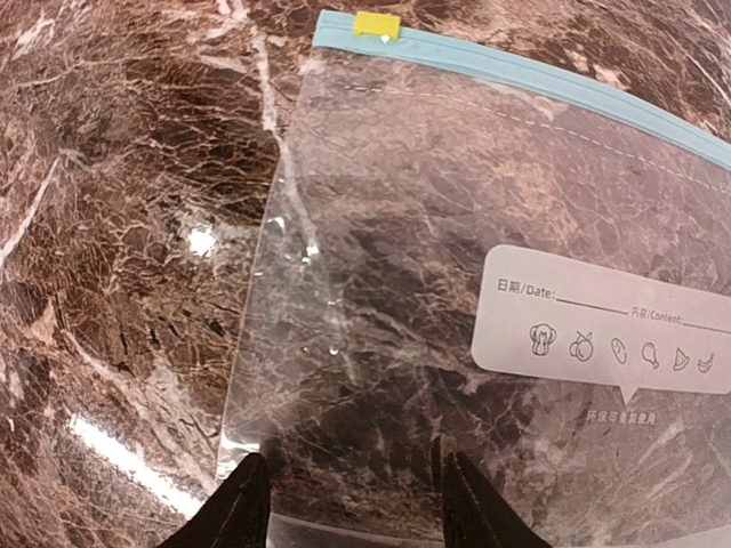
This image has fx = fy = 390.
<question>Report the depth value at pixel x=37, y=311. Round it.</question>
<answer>~11 centimeters</answer>
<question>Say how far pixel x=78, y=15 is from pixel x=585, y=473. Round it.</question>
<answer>~27 centimeters</answer>
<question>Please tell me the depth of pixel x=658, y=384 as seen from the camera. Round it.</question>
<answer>~10 centimeters</answer>
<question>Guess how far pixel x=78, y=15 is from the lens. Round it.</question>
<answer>~12 centimeters</answer>
